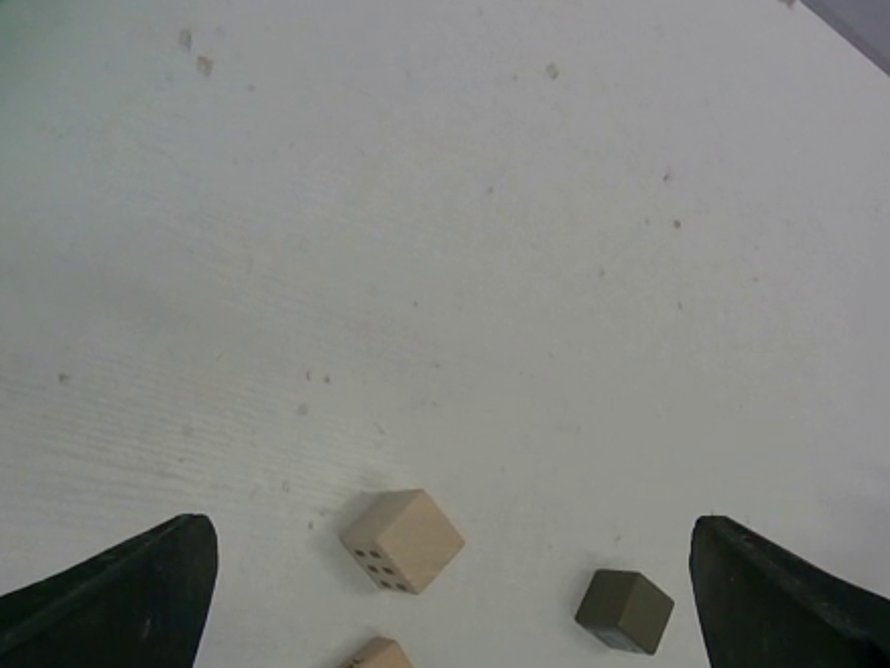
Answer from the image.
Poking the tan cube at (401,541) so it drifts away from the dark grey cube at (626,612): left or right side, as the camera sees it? right
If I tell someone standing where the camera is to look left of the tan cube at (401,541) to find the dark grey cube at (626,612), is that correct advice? no
